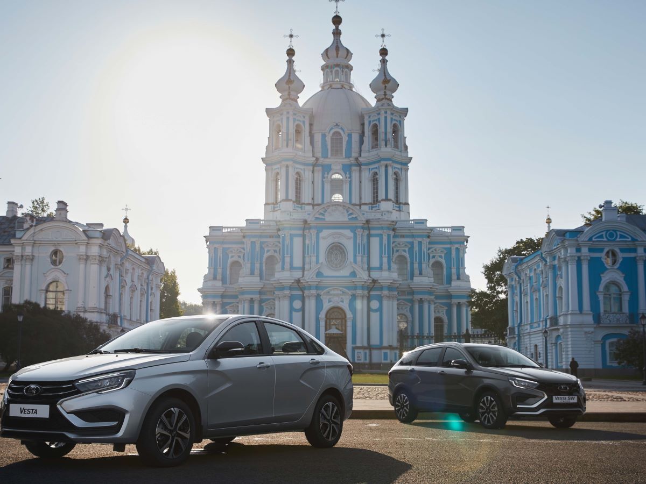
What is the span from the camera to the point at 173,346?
9105 millimetres

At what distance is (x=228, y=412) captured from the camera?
8970mm

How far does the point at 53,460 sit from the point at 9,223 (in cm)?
5987

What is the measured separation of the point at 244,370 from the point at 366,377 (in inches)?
1313

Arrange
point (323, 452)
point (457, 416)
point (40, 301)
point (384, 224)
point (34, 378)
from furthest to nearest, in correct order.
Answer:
point (384, 224) > point (40, 301) > point (457, 416) > point (323, 452) > point (34, 378)

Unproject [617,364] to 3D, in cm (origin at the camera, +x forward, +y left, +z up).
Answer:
(4818, -1710, -712)

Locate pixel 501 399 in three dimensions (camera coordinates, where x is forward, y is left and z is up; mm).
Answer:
(13706, -2944, -2597)

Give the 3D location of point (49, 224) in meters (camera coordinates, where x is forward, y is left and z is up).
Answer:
(55.98, 18.28, 1.17)

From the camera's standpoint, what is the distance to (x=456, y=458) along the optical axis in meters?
9.38

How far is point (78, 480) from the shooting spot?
738 cm

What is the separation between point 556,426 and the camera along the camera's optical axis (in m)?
14.3

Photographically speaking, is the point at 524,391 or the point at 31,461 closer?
the point at 31,461

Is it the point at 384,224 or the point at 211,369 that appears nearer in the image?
the point at 211,369

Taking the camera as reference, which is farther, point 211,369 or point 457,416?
point 457,416

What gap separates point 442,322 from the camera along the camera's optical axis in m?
72.1

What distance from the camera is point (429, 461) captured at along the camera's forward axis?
30.1 feet

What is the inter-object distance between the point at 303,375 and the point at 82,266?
48.4 metres

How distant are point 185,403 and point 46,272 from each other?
50628 millimetres

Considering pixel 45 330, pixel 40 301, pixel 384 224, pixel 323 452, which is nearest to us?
pixel 323 452

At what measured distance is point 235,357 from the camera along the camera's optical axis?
9274 mm

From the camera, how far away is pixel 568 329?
1918 inches

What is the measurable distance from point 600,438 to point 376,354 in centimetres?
5005

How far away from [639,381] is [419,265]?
31.3 m
